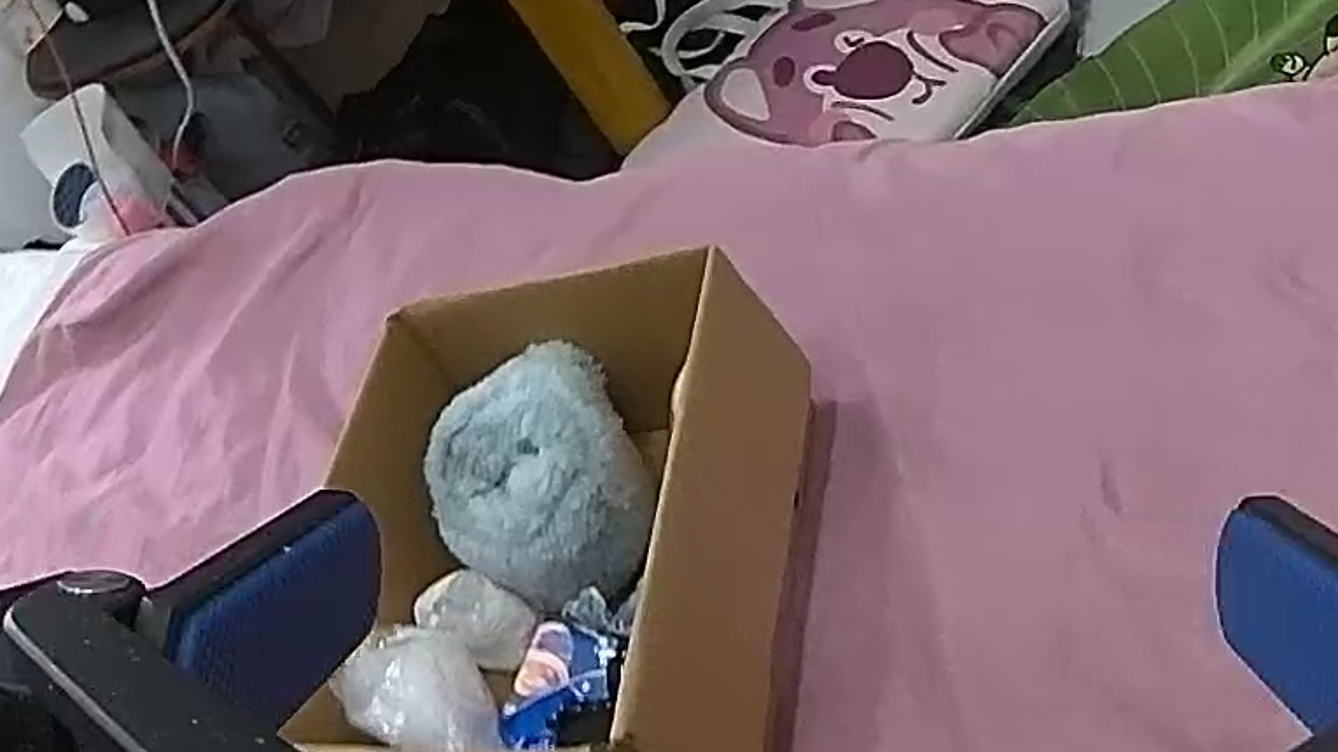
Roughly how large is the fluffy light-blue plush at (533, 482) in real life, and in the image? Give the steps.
True span ≈ 8.3 cm
Edges: (486, 376), (581, 588)
Span in the image = √((581 - 486)² + (588 - 376)²) = 232 px
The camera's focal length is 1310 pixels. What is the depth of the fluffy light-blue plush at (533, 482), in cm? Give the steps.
Depth = focal length × true span / span in the image = 1310 × 8.3 / 232 = 46.9 cm
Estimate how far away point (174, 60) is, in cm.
127.2
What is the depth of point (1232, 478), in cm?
39.4
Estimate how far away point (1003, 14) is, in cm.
120.8
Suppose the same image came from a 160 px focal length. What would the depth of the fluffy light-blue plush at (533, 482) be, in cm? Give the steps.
Depth = focal length × true span / span in the image = 160 × 8.3 / 232 = 5.7 cm
